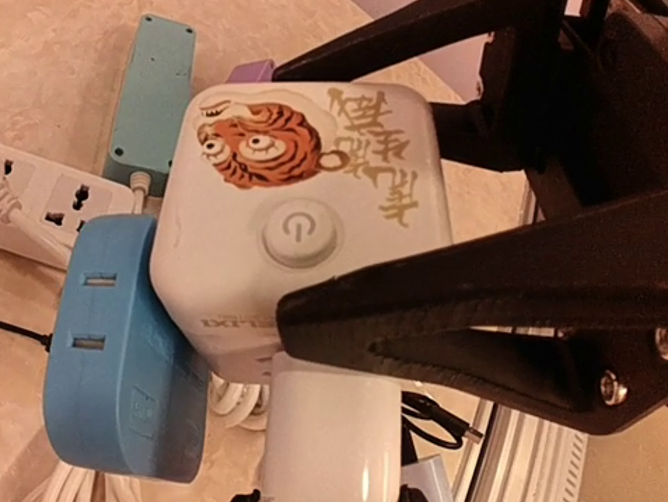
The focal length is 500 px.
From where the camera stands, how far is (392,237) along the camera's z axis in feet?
0.28

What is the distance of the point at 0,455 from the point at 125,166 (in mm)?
185

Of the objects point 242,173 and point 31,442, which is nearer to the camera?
point 242,173

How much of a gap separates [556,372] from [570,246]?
0.140 feet

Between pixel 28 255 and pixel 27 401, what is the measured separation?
0.08 m

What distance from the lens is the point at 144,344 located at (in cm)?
8.7

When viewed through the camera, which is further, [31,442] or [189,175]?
[31,442]

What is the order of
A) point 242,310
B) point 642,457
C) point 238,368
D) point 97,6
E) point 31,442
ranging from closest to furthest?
point 242,310 → point 238,368 → point 31,442 → point 97,6 → point 642,457

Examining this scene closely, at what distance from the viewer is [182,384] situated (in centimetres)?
10.1

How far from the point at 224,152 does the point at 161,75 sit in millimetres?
283

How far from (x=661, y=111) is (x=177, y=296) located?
0.10 m

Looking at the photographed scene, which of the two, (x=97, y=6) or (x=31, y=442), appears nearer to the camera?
(x=31, y=442)

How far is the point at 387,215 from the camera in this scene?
8.7 cm

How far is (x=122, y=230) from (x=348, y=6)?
2.007 feet

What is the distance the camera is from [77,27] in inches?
13.69

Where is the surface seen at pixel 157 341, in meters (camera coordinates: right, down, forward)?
(-0.034, 0.018, 0.092)

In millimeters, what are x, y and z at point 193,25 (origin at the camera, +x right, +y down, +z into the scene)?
(-131, -214, 424)

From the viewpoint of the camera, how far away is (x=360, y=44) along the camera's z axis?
0.354 feet

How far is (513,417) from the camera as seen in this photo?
41.7cm

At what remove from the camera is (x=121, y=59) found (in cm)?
35.8

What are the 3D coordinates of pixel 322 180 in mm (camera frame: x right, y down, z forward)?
(-2, -13, 90)

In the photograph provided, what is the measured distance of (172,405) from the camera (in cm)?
9.7

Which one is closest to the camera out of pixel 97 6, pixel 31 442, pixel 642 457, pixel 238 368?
pixel 238 368
